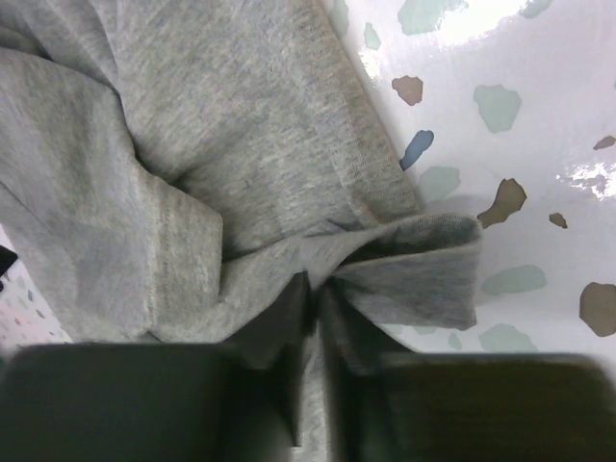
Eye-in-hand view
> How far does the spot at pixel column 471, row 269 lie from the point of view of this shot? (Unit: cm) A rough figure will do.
13
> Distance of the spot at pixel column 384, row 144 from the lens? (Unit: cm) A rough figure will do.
13
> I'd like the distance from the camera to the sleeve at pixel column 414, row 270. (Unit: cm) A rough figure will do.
13
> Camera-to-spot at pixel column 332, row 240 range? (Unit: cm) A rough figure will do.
15
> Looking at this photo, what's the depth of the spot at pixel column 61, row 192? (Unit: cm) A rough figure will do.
19
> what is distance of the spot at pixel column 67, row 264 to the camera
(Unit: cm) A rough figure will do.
25
